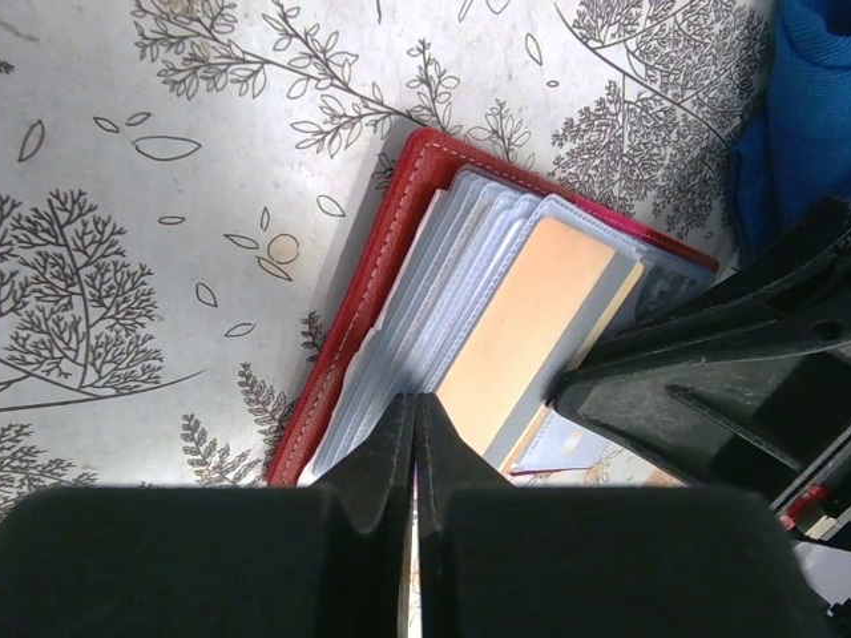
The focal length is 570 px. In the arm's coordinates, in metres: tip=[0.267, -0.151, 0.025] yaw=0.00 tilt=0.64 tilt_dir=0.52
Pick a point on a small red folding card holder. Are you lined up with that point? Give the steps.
Small red folding card holder: at (432, 158)
Where the gripper would land if it went straight down: (385, 364)
Offset right in the picture ~ 0.012 m
Offset up in the picture ~ 0.057 m
Picture right, in the arm's axes = (cos(yaw), sin(yaw)) = (cos(0.00), sin(0.00)) = (1.000, 0.000)
Picture up, in the arm's axes = (-sin(yaw), cos(yaw)) = (0.000, 1.000)
Move = offset right * picture right + offset up * picture up = 0.012 * (1.000, 0.000) + 0.057 * (0.000, 1.000) = (0.012, 0.057) m
Goal = tip + move = (0.267, -0.151) + (0.012, 0.057) = (0.279, -0.094) m
Distance to move = sqrt(0.012**2 + 0.057**2) = 0.058 m
Lined up (within 0.02 m)? 0.058 >= 0.02, so no
